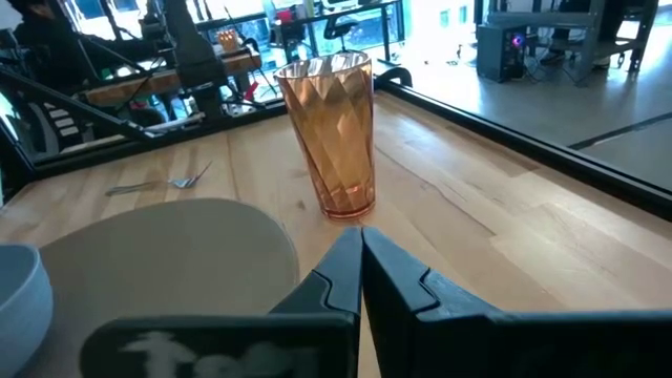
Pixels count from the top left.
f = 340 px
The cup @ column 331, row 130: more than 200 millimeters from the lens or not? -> Yes
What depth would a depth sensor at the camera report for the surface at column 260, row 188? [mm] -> It's 463 millimeters away.
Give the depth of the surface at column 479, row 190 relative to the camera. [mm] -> Looks like 375 millimeters.
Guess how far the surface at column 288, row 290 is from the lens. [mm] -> I'd estimate 293 millimeters.
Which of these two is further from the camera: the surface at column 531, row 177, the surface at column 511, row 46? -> The surface at column 511, row 46, it's more distant.
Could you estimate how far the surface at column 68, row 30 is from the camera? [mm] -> Depth: 1462 millimeters.
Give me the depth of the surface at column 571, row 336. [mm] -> It's roughly 35 millimeters from the lens.
